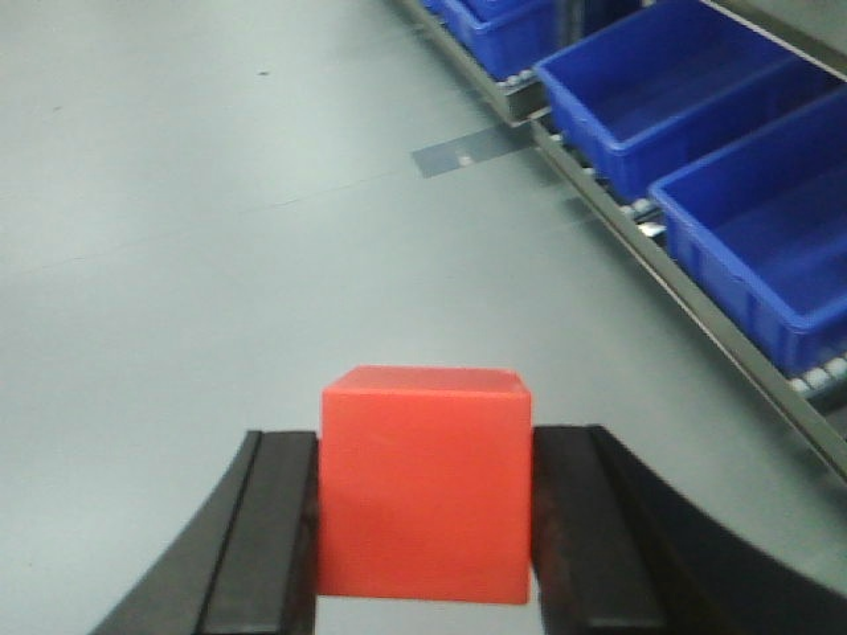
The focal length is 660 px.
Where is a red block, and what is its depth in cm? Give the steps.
Pixel: (428, 446)
Edge pixels: (319, 482), (529, 486)
Span in the image = √((529 − 319)² + (486 − 482)²) = 210 px
Real span ≈ 3.5 cm
Distance = focal length × real span / span in the image = 660 × 3.5 / 210 = 11.0 cm
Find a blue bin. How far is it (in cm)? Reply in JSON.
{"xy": [757, 211], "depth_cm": 126.6}
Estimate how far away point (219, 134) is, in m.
2.089
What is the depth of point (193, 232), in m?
1.757
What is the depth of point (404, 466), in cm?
10.9
